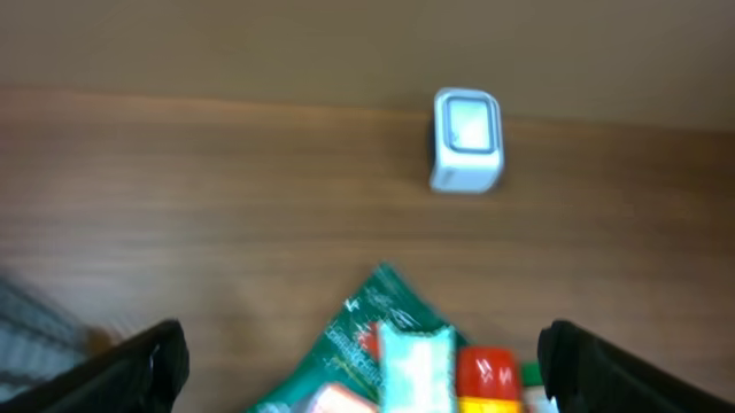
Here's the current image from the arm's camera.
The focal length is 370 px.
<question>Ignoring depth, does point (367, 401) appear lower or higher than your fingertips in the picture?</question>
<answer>lower</answer>
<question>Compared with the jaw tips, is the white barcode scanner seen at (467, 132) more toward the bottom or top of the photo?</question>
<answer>top</answer>
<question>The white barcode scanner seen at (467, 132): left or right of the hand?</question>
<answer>right</answer>
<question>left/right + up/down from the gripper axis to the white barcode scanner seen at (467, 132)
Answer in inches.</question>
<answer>right 5.3 in and down 2.3 in</answer>
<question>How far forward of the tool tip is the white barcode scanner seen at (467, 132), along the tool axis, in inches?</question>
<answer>16.7 in</answer>
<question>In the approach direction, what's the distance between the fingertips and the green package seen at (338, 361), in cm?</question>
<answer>20.5 cm</answer>
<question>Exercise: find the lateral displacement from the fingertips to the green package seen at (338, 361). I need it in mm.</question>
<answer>left 31 mm</answer>
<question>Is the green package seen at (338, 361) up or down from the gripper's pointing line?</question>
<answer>down</answer>
